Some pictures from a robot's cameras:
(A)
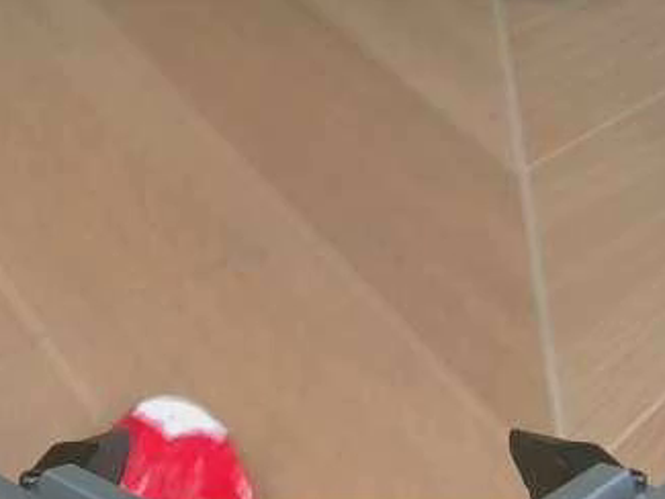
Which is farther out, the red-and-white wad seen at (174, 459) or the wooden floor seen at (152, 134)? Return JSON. {"value": "wooden floor"}
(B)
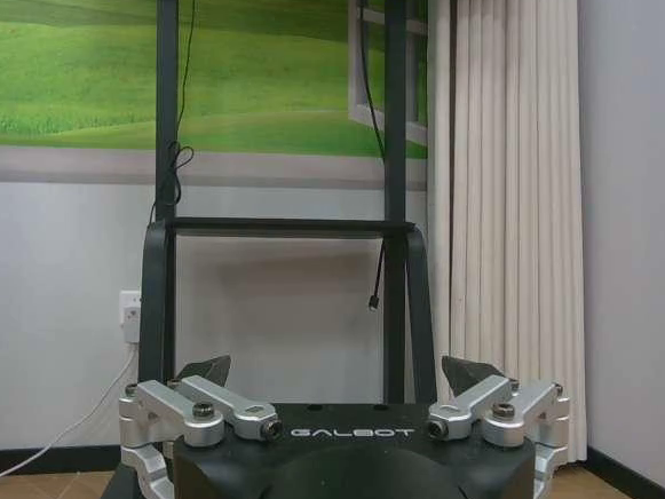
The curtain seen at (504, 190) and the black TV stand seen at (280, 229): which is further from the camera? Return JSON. {"value": "curtain"}
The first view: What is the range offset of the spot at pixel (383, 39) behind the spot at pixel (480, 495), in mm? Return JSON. {"value_mm": 197}
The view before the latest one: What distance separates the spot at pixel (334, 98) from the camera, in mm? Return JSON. {"value_mm": 501}
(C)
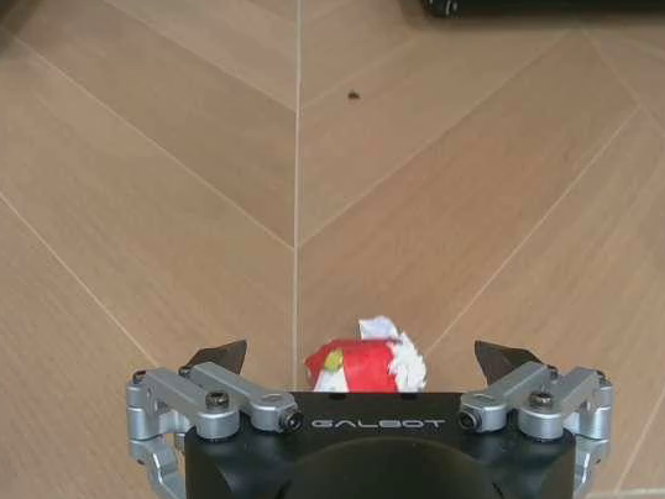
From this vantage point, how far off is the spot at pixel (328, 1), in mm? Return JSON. {"value_mm": 699}
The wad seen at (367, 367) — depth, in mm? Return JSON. {"value_mm": 284}
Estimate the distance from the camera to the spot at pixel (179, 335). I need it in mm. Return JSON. {"value_mm": 361}
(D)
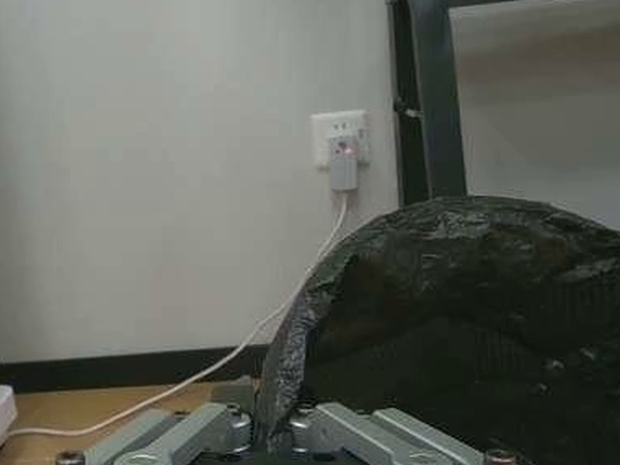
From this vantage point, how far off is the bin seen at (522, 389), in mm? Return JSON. {"value_mm": 276}
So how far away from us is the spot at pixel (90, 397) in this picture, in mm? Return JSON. {"value_mm": 1047}
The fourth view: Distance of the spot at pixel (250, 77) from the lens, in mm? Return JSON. {"value_mm": 996}
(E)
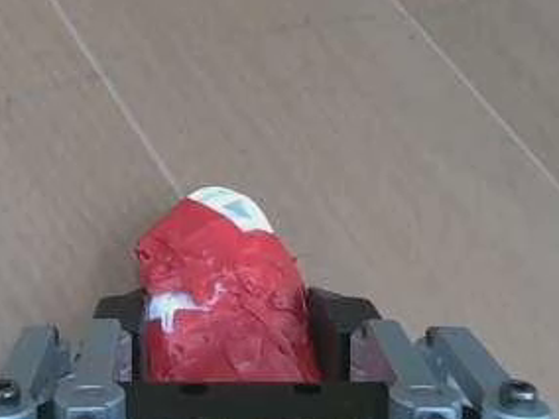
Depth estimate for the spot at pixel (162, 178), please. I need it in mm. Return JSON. {"value_mm": 253}
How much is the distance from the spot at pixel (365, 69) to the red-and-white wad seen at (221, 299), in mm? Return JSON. {"value_mm": 146}
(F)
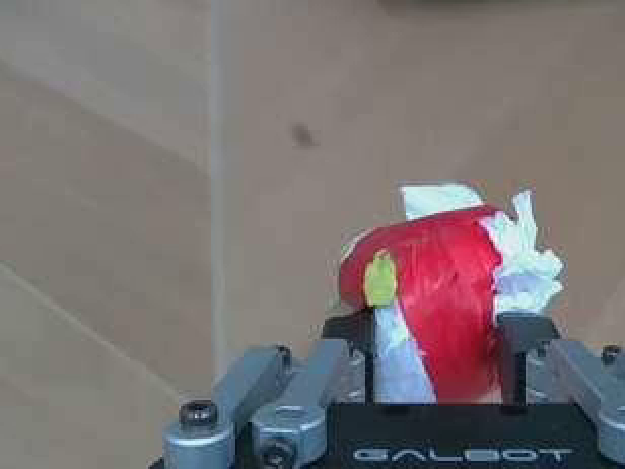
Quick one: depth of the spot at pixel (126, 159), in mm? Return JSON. {"value_mm": 581}
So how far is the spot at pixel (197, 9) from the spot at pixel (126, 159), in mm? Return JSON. {"value_mm": 203}
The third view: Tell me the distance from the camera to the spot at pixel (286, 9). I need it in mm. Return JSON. {"value_mm": 685}
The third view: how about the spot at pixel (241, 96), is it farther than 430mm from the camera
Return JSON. {"value": true}
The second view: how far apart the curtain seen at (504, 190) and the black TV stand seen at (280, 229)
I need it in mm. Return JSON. {"value_mm": 557}
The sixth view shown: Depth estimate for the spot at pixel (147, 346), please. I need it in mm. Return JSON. {"value_mm": 469}
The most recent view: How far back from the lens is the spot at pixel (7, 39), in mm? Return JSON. {"value_mm": 700}
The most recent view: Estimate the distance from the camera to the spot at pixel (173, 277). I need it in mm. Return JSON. {"value_mm": 503}
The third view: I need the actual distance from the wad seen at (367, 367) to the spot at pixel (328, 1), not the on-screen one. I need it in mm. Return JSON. {"value_mm": 601}
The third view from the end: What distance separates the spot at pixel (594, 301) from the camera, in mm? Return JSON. {"value_mm": 260}
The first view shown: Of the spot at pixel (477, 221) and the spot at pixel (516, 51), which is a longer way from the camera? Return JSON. {"value": "spot at pixel (516, 51)"}
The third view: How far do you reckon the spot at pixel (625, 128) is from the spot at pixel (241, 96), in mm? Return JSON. {"value_mm": 430}
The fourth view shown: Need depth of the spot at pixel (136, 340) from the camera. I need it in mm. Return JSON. {"value_mm": 1073}
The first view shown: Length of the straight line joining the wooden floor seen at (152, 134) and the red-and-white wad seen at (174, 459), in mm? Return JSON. {"value_mm": 213}
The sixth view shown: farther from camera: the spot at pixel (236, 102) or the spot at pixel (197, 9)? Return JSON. {"value": "spot at pixel (197, 9)"}
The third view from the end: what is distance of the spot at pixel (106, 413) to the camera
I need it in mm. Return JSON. {"value_mm": 992}
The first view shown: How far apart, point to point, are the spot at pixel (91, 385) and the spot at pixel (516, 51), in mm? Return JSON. {"value_mm": 390}
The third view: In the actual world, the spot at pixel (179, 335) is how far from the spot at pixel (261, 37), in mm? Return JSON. {"value_mm": 441}
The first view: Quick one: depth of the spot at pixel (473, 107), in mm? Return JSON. {"value_mm": 530}
